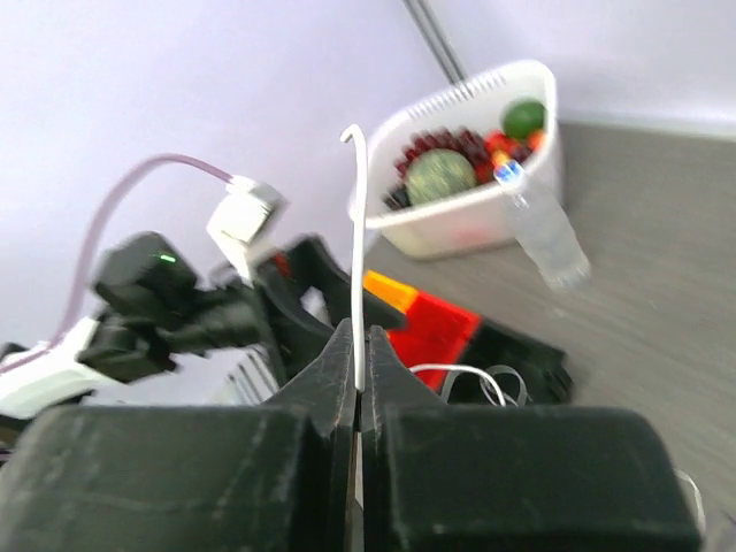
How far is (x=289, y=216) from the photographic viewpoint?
2.928 feet

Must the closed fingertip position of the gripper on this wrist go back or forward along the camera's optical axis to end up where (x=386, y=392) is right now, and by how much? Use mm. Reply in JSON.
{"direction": "back", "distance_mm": 63}

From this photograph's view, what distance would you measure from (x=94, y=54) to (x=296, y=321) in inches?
22.65

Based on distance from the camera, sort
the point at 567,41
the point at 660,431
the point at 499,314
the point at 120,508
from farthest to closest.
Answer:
1. the point at 567,41
2. the point at 499,314
3. the point at 660,431
4. the point at 120,508

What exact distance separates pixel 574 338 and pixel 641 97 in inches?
15.90

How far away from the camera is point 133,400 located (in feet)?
2.801

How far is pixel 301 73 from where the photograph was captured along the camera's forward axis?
2.630 feet

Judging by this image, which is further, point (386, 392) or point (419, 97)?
point (419, 97)

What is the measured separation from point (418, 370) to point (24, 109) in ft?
2.192

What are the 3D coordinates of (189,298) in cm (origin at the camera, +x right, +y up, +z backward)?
(-15.8, -2.0, -39.4)

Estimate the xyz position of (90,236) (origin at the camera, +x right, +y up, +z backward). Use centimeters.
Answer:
(-44.1, 6.2, -70.4)

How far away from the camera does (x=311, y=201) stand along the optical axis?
0.905 meters

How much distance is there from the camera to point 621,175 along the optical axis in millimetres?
666

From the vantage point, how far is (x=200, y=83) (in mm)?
724

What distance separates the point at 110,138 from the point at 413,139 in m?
0.513

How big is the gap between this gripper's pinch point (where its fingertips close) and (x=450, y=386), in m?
0.453

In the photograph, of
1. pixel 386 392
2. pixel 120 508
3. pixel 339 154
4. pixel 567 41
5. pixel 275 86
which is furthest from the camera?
pixel 339 154

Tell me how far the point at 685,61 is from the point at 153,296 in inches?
27.79

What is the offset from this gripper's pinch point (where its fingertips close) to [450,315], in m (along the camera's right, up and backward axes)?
(0.115, -0.038, -0.482)

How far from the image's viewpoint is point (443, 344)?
0.680m

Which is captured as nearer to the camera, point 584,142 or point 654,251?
point 654,251

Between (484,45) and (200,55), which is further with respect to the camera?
(484,45)

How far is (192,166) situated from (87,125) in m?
0.159

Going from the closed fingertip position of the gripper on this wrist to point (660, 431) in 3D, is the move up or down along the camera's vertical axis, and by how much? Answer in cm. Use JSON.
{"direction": "down", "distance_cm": 14.5}

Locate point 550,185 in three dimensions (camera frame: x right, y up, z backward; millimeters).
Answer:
(253, 126, -629)

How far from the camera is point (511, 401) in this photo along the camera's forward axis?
567mm

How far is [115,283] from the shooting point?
0.354 metres
